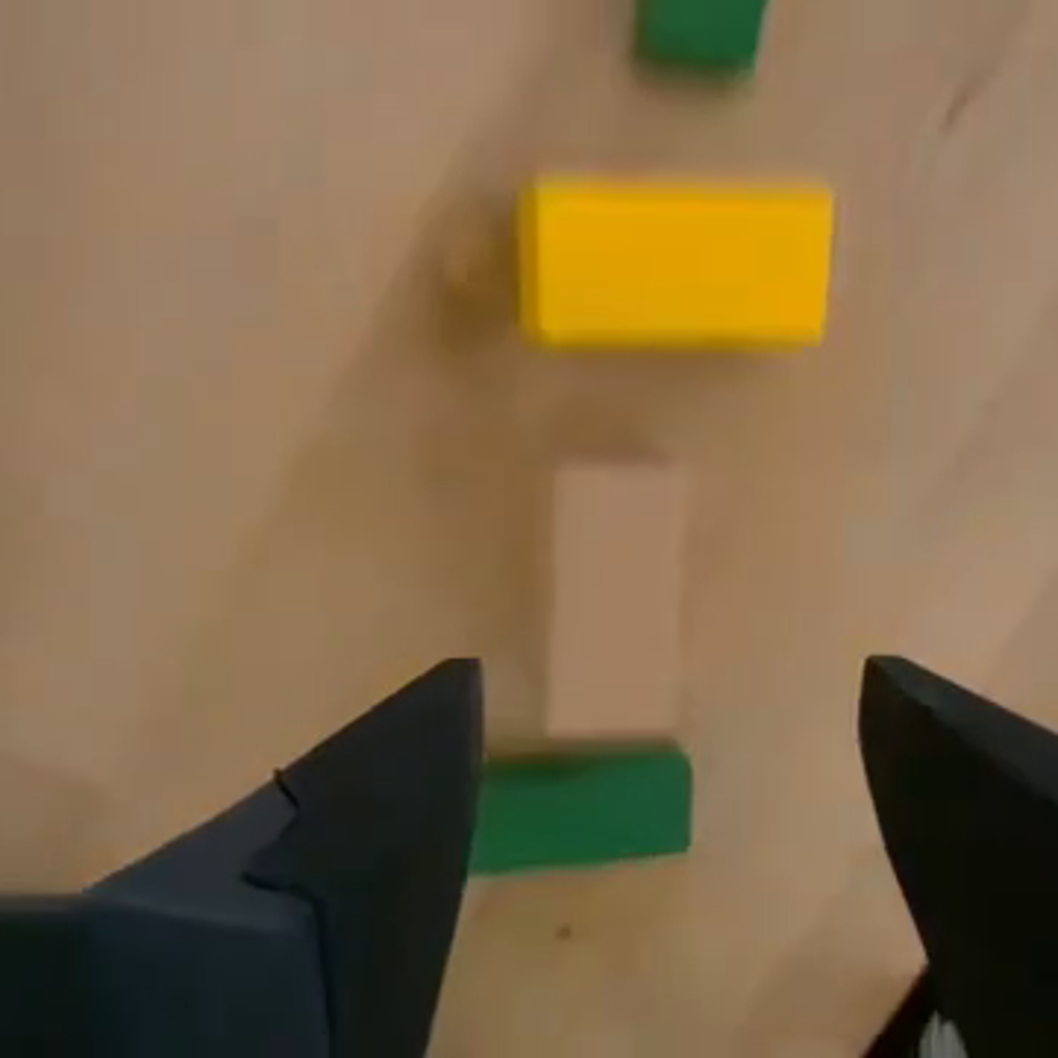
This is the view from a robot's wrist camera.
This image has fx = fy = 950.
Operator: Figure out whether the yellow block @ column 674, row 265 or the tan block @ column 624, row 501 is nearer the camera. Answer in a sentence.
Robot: Looking at the tan block @ column 624, row 501 and the yellow block @ column 674, row 265, what sits nearer the lens is the yellow block.
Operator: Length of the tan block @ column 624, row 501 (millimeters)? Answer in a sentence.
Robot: The longest visible dimension of the tan block @ column 624, row 501 is 75mm.
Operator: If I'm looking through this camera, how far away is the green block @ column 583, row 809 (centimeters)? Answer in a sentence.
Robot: The green block @ column 583, row 809 is at a depth of 26cm.
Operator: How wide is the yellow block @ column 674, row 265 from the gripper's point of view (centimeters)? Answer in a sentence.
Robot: Edge to edge, the yellow block @ column 674, row 265 spans 3cm.
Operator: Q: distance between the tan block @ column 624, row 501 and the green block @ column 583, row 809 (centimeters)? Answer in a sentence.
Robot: The tan block @ column 624, row 501 and the green block @ column 583, row 809 sit about 9cm from each other.
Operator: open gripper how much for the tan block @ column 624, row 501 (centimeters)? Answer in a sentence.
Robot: The tan block @ column 624, row 501 is approximately 4cm in width.
